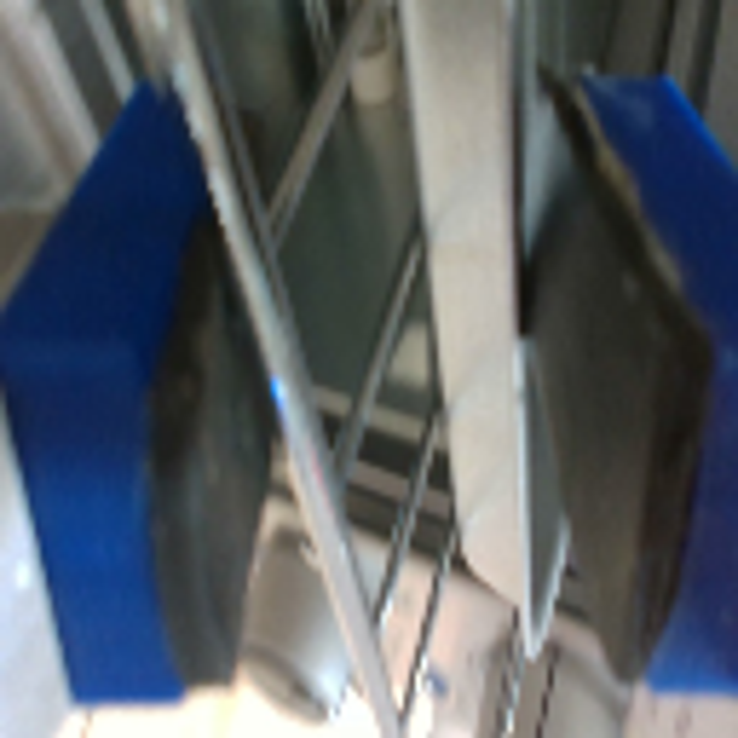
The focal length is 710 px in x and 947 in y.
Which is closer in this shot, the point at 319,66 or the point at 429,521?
the point at 429,521

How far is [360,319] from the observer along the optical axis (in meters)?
0.171

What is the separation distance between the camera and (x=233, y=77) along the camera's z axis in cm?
18.5

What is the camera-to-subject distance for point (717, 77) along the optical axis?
0.186 meters

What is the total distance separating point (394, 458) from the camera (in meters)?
0.155

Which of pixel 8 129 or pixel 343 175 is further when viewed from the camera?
pixel 343 175

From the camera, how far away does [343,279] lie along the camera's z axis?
0.178m

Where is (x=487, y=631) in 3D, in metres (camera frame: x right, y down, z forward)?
(0.026, 0.043, 0.156)

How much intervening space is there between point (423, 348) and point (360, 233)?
0.114ft

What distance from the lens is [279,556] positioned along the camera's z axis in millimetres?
178

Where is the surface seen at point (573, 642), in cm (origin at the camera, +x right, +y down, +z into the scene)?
(4.3, 4.3, 15.1)

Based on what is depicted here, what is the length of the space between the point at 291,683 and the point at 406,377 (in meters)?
0.062

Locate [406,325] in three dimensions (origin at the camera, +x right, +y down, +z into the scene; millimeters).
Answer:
(8, -7, 164)

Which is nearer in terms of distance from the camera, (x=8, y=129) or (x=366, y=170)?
(x=8, y=129)

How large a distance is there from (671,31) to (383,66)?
0.078 m

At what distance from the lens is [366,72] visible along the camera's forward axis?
202mm

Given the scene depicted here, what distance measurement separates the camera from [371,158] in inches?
7.68

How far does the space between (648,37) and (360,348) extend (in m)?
0.103

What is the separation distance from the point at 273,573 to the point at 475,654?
5.1 centimetres

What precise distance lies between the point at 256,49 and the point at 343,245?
47mm

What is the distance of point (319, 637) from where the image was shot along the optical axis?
17.2cm
